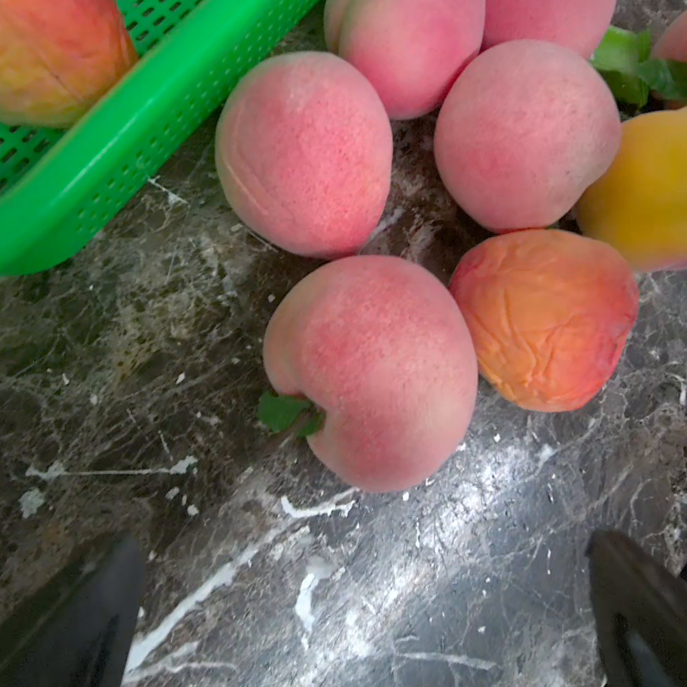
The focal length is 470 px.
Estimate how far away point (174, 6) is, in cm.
23.9
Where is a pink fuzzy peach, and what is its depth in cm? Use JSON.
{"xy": [369, 344], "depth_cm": 14.8}
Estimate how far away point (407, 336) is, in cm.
15.2
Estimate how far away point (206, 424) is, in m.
0.20
